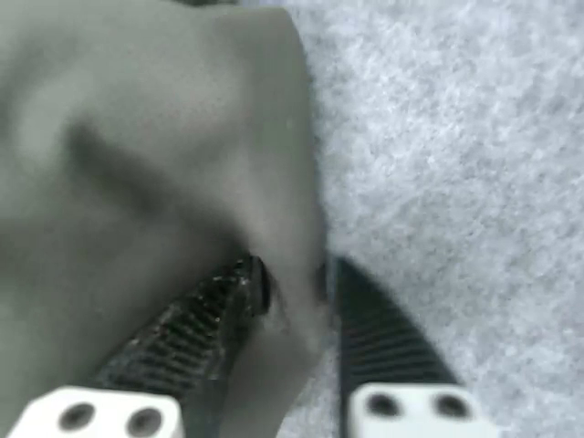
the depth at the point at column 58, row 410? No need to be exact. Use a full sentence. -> The point at column 58, row 410 has a depth from the camera of 7 cm.
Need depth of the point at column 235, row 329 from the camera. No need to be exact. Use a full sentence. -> From the viewpoint of this photo, the point at column 235, row 329 is 11 cm away.
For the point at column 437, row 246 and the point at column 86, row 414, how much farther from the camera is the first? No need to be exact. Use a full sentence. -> In this image, the point at column 437, row 246 is behind the point at column 86, row 414 by roughly 4 cm.
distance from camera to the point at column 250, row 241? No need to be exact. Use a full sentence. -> Relative to the camera, the point at column 250, row 241 sits at a depth of 12 cm.
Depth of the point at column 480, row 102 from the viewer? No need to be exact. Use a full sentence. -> The point at column 480, row 102 appears at a camera distance of 10 cm.
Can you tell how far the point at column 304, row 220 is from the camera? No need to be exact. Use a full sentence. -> Relative to the camera, the point at column 304, row 220 sits at a depth of 12 cm.
